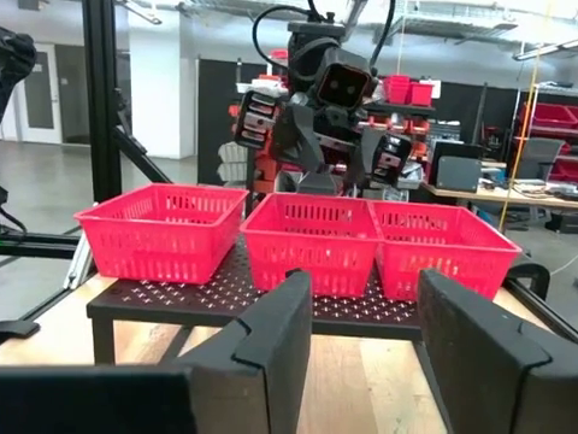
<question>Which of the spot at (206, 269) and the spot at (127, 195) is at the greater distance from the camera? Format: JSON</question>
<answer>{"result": "spot at (127, 195)"}</answer>
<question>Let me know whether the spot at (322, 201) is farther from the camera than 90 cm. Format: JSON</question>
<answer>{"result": false}</answer>
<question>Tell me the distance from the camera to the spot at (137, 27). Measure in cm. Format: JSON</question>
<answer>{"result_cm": 467.0}</answer>
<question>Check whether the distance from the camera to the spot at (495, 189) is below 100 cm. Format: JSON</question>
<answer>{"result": false}</answer>
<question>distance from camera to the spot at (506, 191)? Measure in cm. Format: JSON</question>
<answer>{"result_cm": 224.9}</answer>
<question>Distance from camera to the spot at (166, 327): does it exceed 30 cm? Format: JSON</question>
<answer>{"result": true}</answer>
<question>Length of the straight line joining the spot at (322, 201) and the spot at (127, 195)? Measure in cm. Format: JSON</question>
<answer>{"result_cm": 19.6}</answer>
